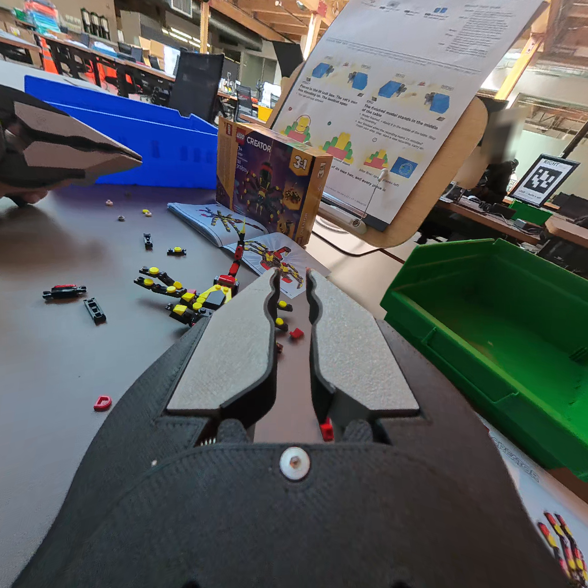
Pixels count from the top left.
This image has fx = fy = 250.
In this image, the depth of point (249,120) is roughly 225.3 cm.
Measured from the camera, the closer of point (570,565) and point (33,208) is point (570,565).
The real-world distance between point (308,423) and point (70,230) is approximately 33.7 cm.
Point (131,82) has a depth from the camera of 393.7 cm.
